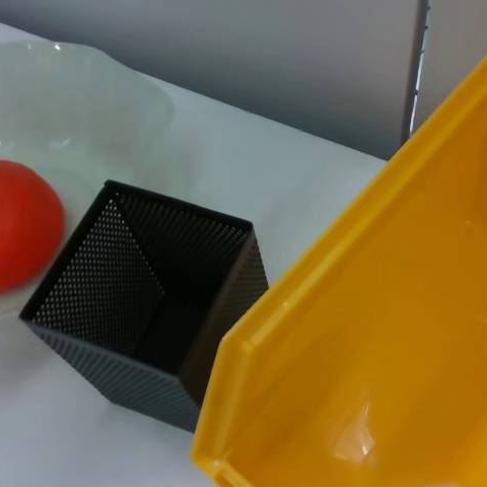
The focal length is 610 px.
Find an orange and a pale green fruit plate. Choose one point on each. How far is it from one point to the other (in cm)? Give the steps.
Orange: at (6, 237), depth ≈ 34.2 cm
Pale green fruit plate: at (62, 91), depth ≈ 40.8 cm
Gap in the image plane ≈ 9.7 cm
Depth gap = 40.8 - 34.2 = 6.6 cm
Distance = √(gap in the image plane² + depth gap²) = √(9.7² + 6.6²) = 11.7 cm
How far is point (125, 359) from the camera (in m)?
0.235
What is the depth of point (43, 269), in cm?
37.1
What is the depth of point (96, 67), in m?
0.394
